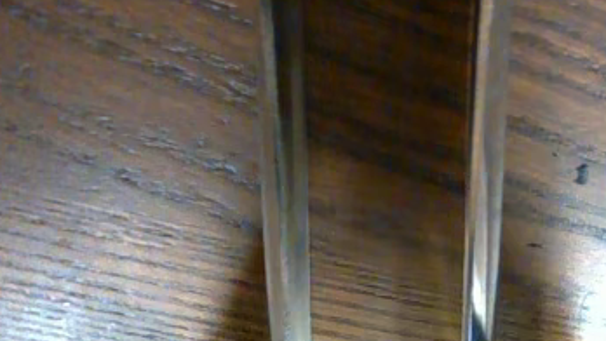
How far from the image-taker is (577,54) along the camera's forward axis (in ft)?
0.225

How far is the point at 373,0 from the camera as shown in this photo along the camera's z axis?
2.77 inches

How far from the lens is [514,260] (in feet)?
0.264

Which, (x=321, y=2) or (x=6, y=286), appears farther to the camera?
(x=6, y=286)

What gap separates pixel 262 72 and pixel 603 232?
0.175 feet

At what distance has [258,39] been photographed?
7.4 cm

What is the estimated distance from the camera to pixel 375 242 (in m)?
0.083

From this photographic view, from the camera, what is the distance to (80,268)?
0.303ft

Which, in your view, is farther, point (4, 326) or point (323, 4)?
point (4, 326)

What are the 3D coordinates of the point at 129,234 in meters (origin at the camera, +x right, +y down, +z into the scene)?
(-0.025, 0.010, 0.089)

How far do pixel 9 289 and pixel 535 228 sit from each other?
0.082 meters

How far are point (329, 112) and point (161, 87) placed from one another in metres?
0.022

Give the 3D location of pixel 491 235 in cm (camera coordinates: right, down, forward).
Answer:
(2.8, 1.0, 8.0)

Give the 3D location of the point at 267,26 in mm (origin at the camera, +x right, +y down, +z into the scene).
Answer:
(-4, -18, 74)

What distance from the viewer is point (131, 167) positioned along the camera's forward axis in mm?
84

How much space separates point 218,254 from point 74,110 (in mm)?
28

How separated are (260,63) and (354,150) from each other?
0.66 inches

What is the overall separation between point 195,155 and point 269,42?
0.019 meters

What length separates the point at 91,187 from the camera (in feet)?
0.284

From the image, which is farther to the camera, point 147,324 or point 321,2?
point 147,324

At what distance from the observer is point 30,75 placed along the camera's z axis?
0.082m
